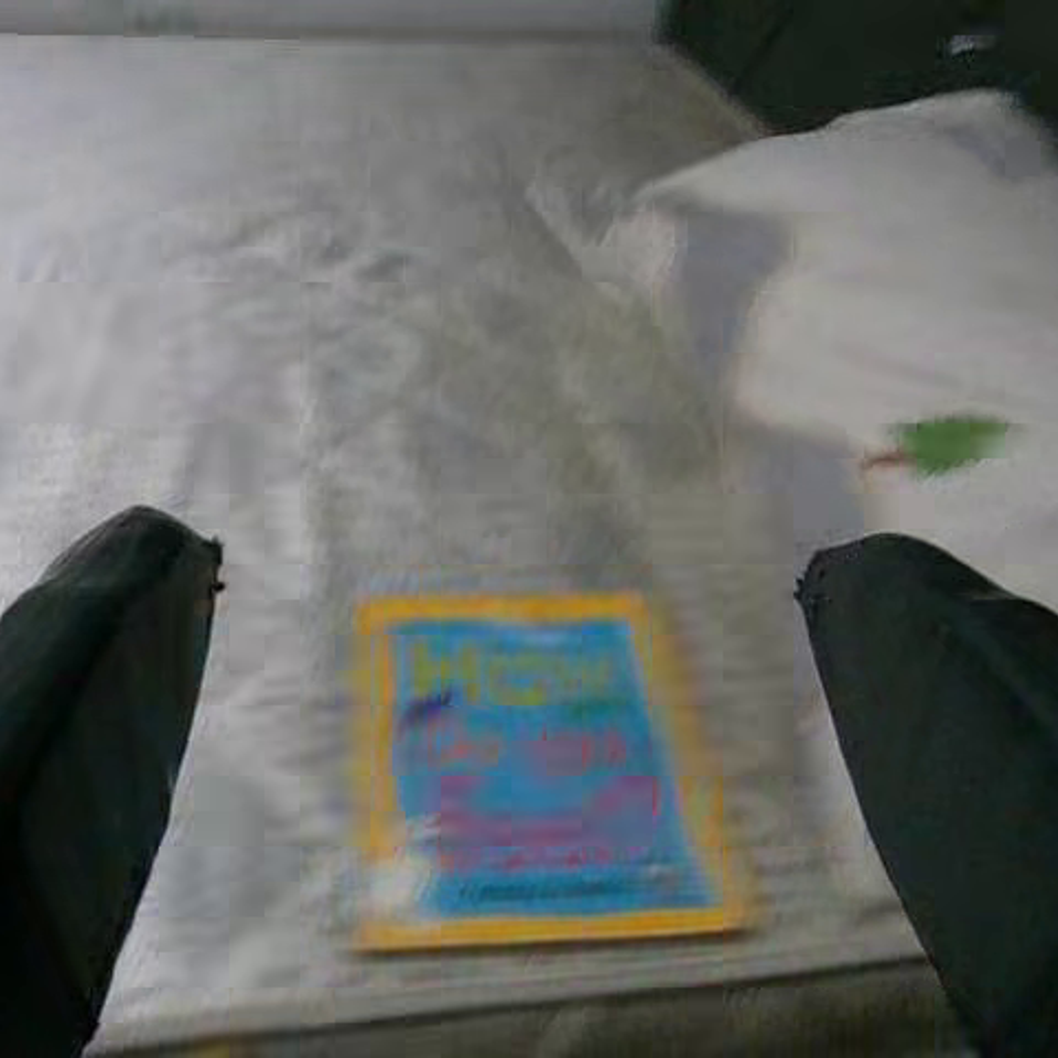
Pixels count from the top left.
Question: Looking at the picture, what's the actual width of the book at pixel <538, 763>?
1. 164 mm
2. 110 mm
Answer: 1.

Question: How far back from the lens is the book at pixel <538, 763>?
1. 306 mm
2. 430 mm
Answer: 2.

